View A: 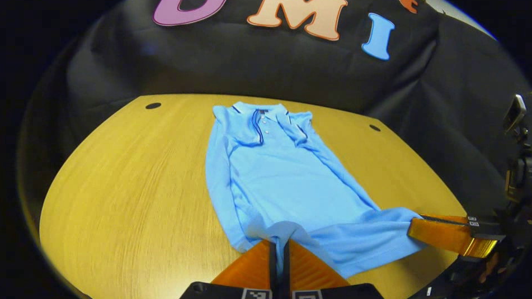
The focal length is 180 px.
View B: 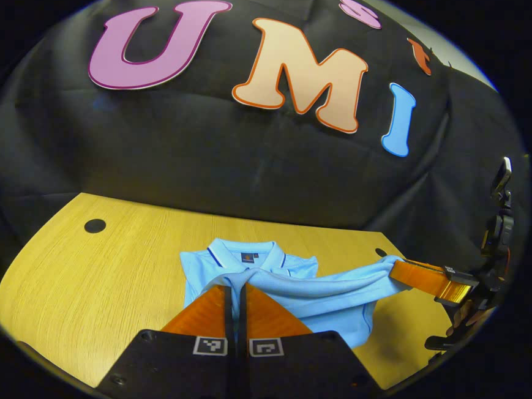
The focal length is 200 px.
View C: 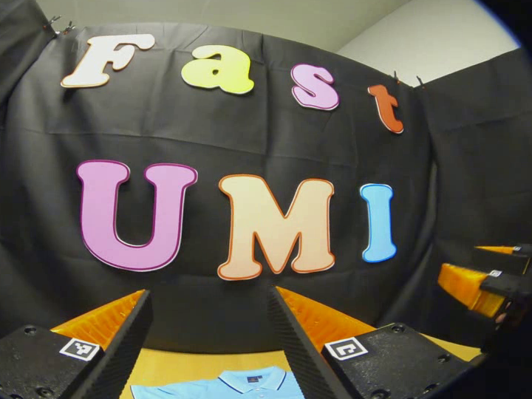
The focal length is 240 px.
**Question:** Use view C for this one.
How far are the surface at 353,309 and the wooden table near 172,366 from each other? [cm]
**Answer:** 56.2

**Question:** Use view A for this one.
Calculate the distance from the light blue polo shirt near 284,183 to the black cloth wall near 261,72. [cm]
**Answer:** 48.1

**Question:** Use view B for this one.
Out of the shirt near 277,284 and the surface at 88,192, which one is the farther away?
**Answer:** surface at 88,192

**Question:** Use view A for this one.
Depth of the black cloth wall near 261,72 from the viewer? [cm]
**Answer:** 57.7

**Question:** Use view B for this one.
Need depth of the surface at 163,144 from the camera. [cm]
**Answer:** 35.0

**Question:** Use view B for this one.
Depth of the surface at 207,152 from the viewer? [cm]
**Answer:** 38.6

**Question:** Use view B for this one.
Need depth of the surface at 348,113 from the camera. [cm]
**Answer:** 40.8

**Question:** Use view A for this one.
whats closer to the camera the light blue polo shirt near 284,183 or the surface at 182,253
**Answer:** surface at 182,253

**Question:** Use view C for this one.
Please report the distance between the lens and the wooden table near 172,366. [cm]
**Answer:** 43.2

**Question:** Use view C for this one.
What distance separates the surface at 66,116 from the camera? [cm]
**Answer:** 44.5

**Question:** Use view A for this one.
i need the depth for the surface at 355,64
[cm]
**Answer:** 57.3

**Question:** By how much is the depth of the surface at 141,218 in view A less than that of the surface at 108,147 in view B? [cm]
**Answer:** 13.0

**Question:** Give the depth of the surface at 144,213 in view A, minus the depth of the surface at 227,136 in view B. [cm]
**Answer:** -18.9

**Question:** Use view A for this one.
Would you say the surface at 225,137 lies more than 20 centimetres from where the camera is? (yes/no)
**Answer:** Yes.

